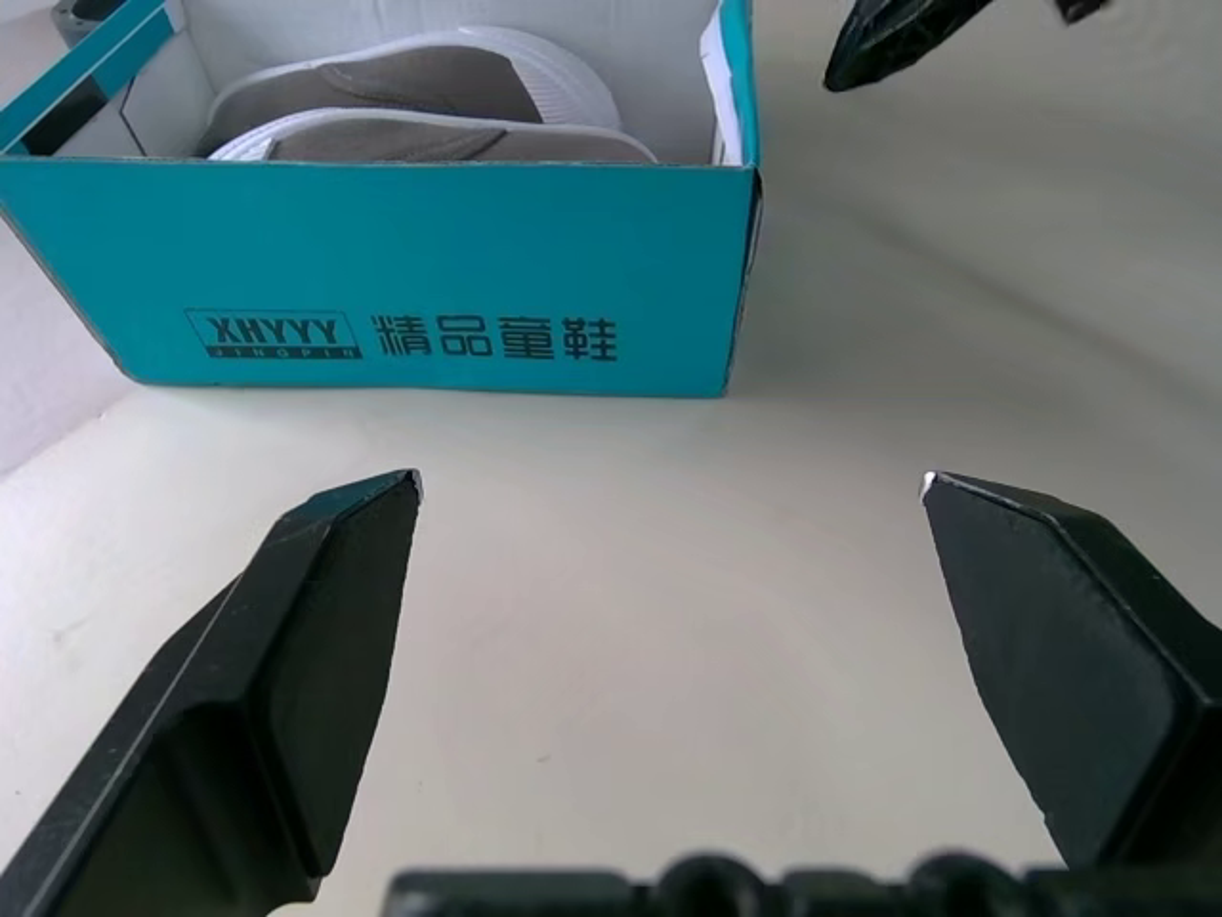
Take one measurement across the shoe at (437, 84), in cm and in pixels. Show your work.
True span ≈ 15.4 cm
Opposite edges: (217, 99), (596, 74)
Span in pixels = √((596 - 217)² + (99 - 74)²) = 380 px
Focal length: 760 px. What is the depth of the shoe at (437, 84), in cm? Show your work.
Distance = focal length × true span / span in pixels = 760 × 15.4 / 380 = 30.8 cm
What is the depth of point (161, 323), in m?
0.239
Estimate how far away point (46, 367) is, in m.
0.278
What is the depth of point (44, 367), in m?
0.278
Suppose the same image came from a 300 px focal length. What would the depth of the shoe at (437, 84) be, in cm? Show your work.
Distance = focal length × true span / span in pixels = 300 × 15.4 / 380 = 12.2 cm
